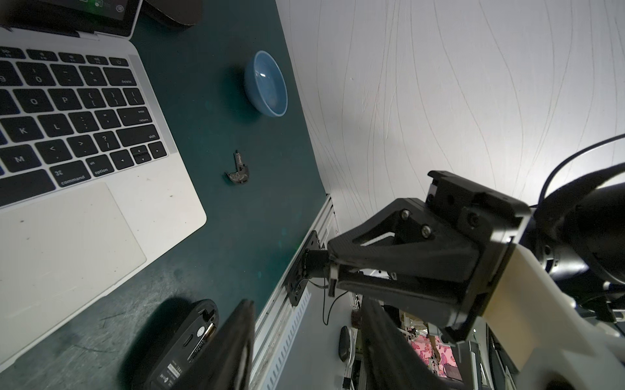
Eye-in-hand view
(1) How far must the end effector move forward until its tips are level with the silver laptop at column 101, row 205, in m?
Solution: 0.109 m
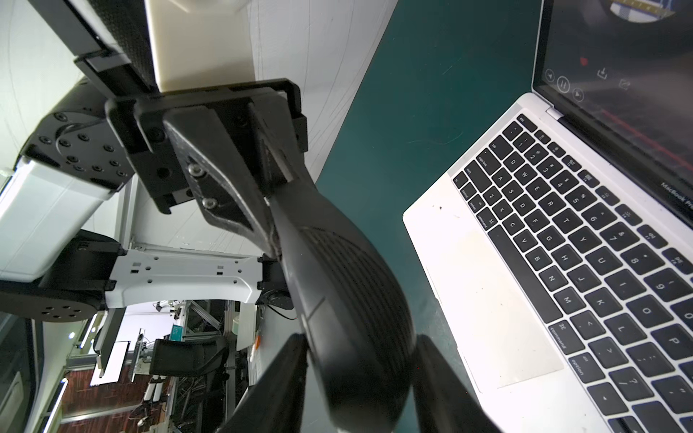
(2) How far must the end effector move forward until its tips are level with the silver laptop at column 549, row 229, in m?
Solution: 0.137 m
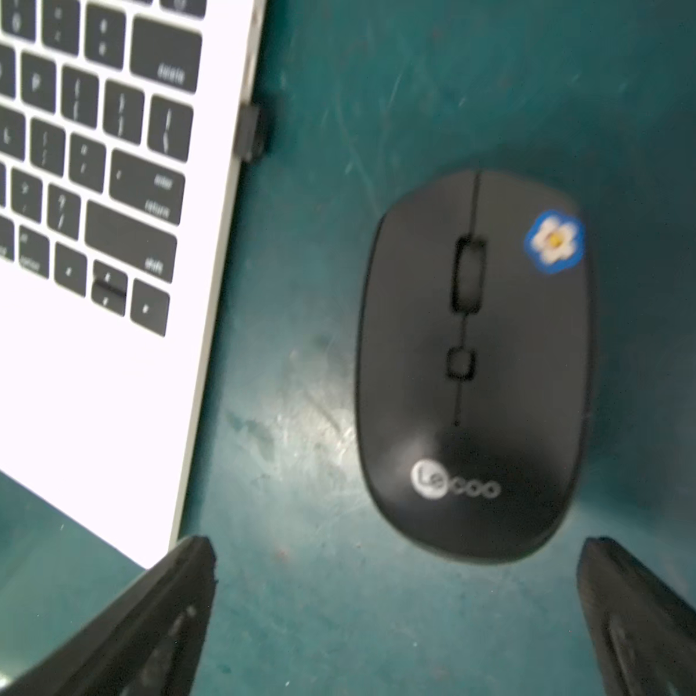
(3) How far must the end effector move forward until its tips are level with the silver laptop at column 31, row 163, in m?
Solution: 0.097 m
